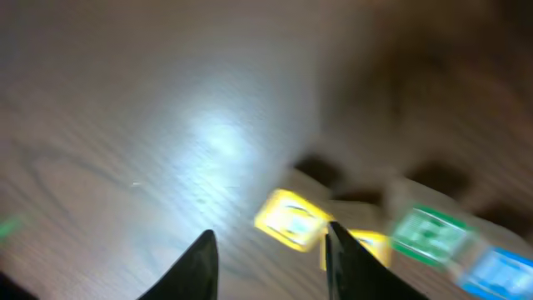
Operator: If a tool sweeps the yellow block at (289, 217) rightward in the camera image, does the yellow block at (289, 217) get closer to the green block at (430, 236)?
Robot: yes
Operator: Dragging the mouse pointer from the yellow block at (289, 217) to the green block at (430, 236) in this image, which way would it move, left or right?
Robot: right
